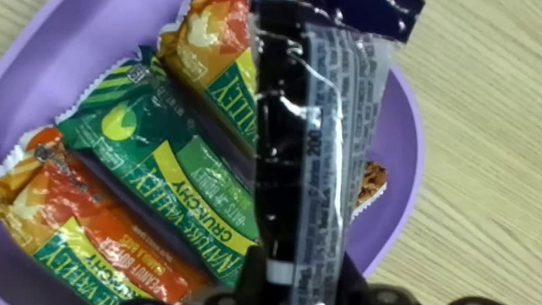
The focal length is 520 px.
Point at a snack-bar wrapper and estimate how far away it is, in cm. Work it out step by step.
Pixel: (75, 229)
Edges: (51, 272), (120, 203)
Apparent size = √((120 - 51)² + (272 - 203)²) = 98 px
Actual size ≈ 3.9 cm
Depth = focal length · actual size / apparent size = 520 · 3.9 / 98 = 20.7 cm
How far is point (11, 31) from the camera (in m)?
0.208
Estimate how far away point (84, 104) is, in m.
0.209
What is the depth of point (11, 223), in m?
0.204
